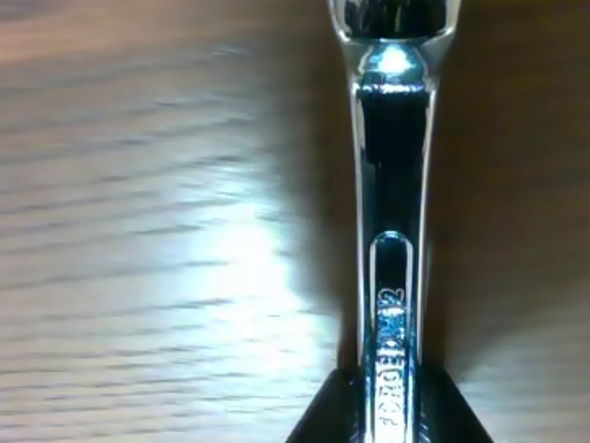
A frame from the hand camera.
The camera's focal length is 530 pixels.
### Of pixel x=495, y=209 and pixel x=120, y=377, which is a longer way from the camera?
pixel x=120, y=377

### Does the gap between the lens and the wrench shaft at x=391, y=172 exceed 53 millimetres? (Y/N)
Y

### So how far away from us is pixel x=4, y=117 in this picture in mm?
88

### Distance of pixel x=421, y=170 from the lens in mm?
73

